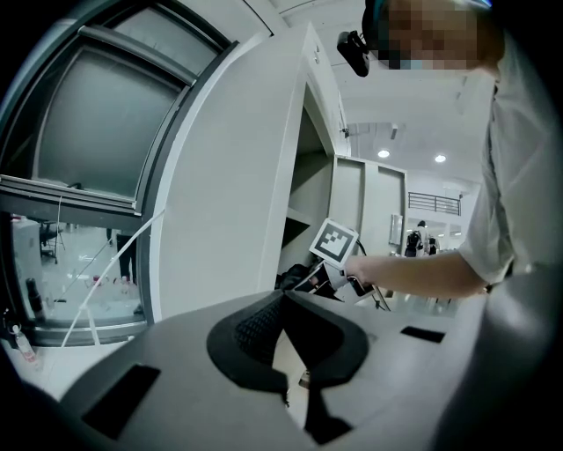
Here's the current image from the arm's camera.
The spot at x=291, y=264 lies at roughly 42.3 cm from the camera.
The camera is separated from the spot at x=281, y=286 by 26.0 cm.
Measured from the camera, the farther of the spot at x=269, y=191 and the spot at x=301, y=128 is the spot at x=301, y=128.
